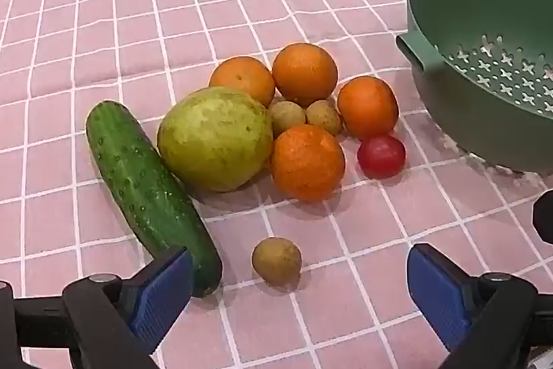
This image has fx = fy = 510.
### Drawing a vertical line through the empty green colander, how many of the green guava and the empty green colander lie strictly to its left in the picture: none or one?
one

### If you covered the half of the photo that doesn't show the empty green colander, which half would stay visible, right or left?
right

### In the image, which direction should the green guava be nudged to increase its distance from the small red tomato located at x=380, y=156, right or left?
left

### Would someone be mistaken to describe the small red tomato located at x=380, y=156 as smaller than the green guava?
no

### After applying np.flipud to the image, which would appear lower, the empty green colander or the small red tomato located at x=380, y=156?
the empty green colander

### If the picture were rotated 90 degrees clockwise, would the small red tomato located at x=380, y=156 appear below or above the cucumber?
below

